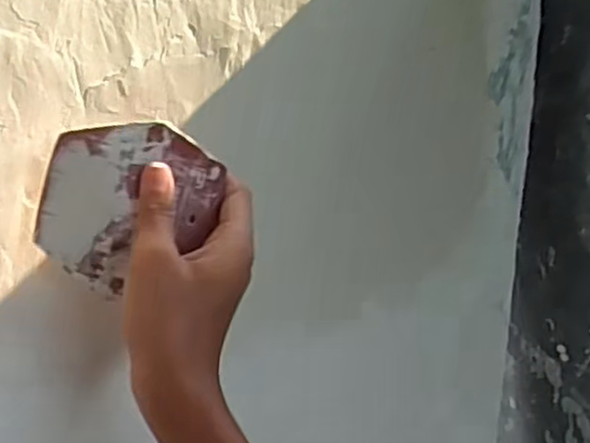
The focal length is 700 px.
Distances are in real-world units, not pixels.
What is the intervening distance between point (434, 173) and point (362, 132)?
0.097m

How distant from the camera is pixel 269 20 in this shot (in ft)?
1.608

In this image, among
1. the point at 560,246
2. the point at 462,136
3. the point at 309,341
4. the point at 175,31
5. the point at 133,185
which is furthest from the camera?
the point at 560,246

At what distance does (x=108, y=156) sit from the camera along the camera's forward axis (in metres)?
0.385

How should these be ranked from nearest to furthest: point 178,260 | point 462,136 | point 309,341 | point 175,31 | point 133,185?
point 178,260
point 133,185
point 175,31
point 309,341
point 462,136

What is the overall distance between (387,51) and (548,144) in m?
0.291

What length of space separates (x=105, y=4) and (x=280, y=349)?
29.2cm

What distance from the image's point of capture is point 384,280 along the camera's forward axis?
62.8 cm

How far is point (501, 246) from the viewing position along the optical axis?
73.1 cm

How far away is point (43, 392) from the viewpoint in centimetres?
40.9

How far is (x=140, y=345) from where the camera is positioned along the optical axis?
0.346 meters

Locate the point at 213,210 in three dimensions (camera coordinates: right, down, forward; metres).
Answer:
(-0.047, -0.006, 0.402)

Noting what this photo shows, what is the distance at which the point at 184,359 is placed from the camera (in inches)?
13.62

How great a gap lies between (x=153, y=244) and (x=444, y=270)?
0.385m

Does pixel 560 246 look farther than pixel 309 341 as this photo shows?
Yes

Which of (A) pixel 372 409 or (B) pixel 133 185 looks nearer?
(B) pixel 133 185

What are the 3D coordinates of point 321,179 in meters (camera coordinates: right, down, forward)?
(0.021, -0.034, 0.568)

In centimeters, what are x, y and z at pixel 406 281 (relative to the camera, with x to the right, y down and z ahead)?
(10.1, 5.5, 64.5)

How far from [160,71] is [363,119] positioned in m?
0.207

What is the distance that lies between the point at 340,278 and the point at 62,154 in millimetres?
282

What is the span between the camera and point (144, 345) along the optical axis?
0.345 m

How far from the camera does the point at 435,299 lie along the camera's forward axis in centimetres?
67.1

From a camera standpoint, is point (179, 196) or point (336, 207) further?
point (336, 207)
